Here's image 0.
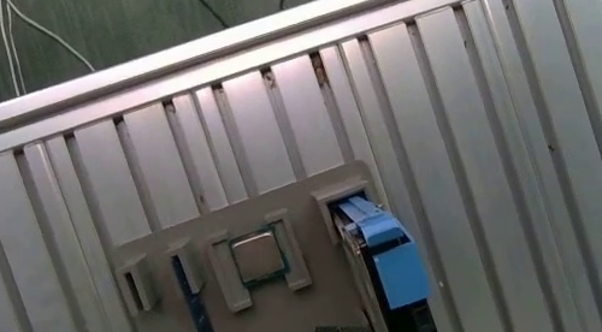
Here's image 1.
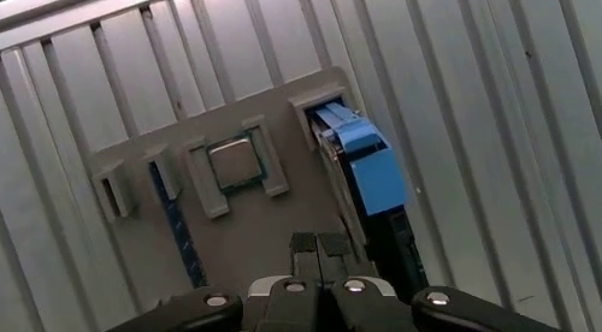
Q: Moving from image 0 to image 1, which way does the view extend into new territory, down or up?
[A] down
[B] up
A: A
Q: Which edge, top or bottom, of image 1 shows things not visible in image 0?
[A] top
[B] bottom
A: B
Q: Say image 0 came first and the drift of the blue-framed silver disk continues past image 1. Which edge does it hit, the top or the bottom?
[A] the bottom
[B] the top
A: B
